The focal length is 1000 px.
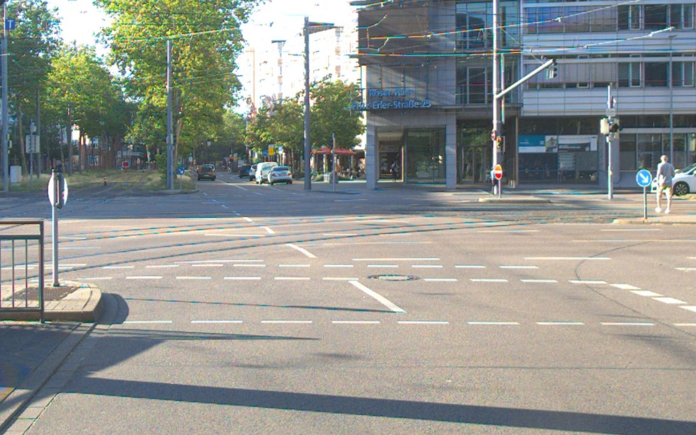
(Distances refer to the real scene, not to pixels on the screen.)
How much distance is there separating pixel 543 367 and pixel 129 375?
3.21 metres

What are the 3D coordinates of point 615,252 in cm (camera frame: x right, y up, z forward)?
(479, -59, 1842)

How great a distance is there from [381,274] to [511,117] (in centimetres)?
5238

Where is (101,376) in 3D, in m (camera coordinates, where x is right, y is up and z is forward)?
(-1.85, -1.14, 7.45)

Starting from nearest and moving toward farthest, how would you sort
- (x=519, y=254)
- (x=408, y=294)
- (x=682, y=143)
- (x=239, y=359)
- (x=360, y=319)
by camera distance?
(x=239, y=359), (x=360, y=319), (x=408, y=294), (x=519, y=254), (x=682, y=143)

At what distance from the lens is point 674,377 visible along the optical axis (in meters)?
7.77

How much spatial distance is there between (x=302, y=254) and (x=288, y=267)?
2.13 metres

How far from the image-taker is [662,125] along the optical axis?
6202cm

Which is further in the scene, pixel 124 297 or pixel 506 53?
pixel 506 53

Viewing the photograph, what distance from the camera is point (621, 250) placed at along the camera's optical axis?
18.8m

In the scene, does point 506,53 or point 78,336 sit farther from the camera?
point 506,53

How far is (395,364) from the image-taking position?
803 cm

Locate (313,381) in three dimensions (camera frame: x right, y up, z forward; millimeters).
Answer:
(-259, -1158, 7480)

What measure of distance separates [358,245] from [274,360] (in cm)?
1149

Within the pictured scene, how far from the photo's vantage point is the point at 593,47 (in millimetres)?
60713

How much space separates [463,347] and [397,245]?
10.6 m

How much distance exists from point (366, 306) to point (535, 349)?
9.48 ft

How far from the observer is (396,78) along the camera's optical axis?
64330mm

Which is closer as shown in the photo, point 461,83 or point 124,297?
point 124,297

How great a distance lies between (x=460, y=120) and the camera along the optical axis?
6868 cm

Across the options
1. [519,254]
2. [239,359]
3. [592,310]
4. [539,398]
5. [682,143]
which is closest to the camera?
[539,398]

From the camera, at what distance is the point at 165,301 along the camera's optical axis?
451 inches

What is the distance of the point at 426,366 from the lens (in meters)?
7.99
